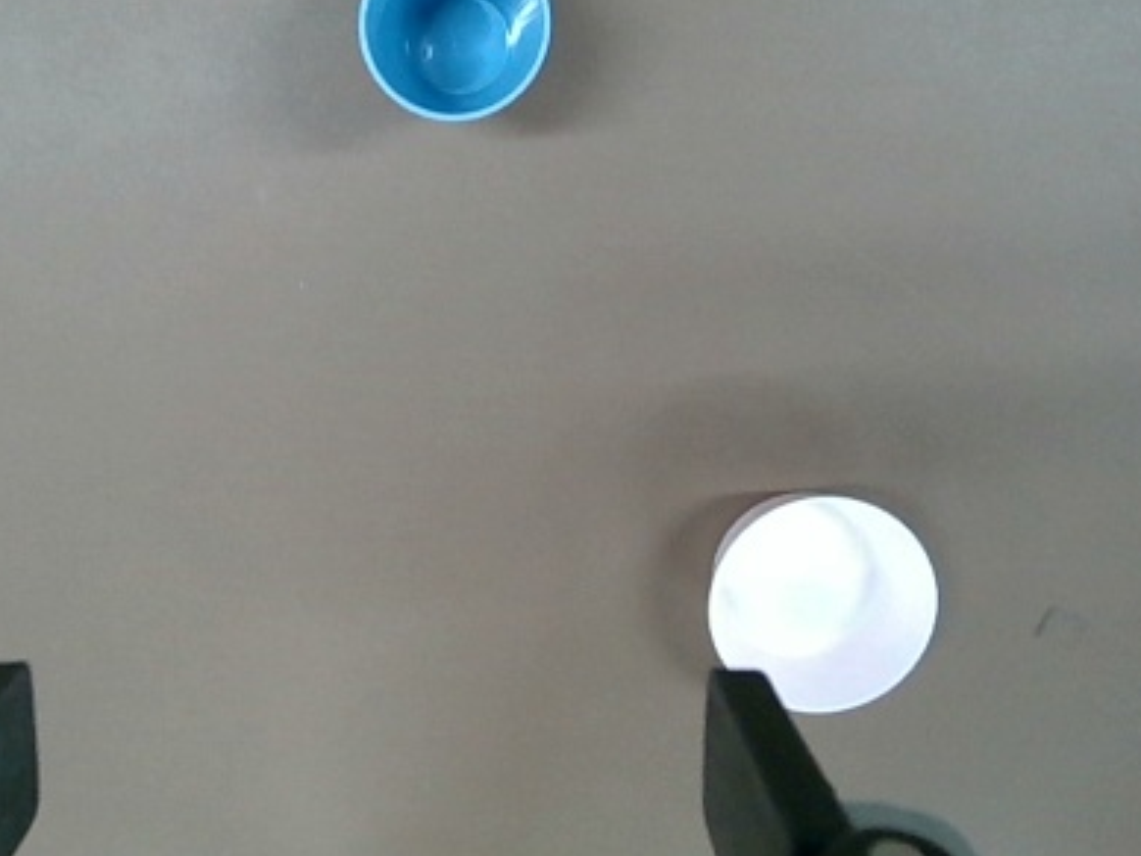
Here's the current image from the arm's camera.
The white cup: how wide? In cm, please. 12.1
